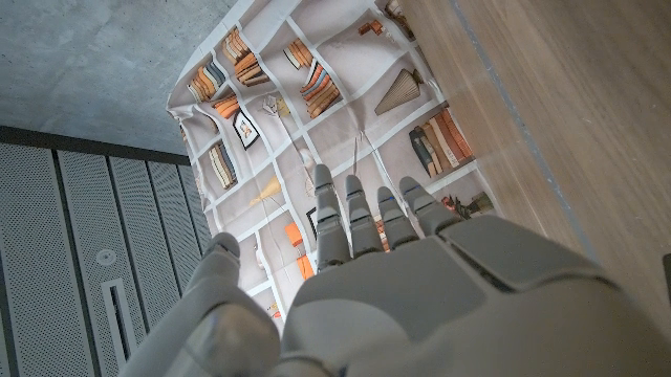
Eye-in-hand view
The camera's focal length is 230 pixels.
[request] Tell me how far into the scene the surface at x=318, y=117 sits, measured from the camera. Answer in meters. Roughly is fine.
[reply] 0.69
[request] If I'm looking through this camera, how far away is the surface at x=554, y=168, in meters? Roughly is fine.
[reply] 0.27
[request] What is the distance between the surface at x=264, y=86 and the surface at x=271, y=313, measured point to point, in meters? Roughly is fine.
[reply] 0.69
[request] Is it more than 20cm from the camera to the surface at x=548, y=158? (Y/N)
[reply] Y
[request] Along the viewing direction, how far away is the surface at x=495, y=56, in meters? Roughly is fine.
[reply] 0.29
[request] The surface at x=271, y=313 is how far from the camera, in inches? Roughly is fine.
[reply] 29
